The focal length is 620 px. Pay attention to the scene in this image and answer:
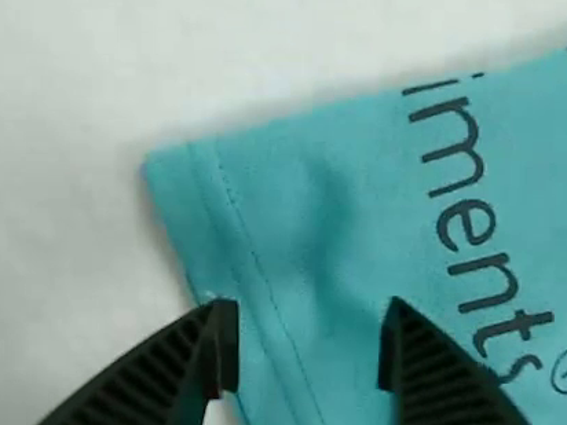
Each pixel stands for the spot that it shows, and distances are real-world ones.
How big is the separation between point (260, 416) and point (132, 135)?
83mm

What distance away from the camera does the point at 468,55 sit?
0.148 meters

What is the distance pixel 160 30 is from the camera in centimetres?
14.6

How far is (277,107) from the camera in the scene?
15.1cm

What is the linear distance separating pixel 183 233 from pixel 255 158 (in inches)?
1.04

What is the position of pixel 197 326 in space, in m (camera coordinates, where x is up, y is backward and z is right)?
(-0.022, -0.120, -0.017)

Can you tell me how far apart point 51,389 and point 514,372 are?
0.417 ft

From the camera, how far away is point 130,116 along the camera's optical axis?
5.99 inches

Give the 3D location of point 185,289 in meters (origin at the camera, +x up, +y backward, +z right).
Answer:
(-0.021, -0.165, -0.026)

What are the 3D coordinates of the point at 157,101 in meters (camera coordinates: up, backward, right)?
(0.027, -0.151, -0.031)

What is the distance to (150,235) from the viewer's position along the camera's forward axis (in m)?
0.161

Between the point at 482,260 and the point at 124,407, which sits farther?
the point at 482,260

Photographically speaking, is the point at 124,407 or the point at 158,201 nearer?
the point at 124,407

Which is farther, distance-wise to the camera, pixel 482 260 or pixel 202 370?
pixel 482 260

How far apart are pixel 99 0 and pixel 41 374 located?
101mm

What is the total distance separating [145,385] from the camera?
102 mm

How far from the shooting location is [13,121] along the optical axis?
0.496ft

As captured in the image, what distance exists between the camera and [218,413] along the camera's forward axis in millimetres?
173

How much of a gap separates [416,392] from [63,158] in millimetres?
103

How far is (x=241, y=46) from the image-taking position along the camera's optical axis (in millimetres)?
146

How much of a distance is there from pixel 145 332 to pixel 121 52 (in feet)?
0.241
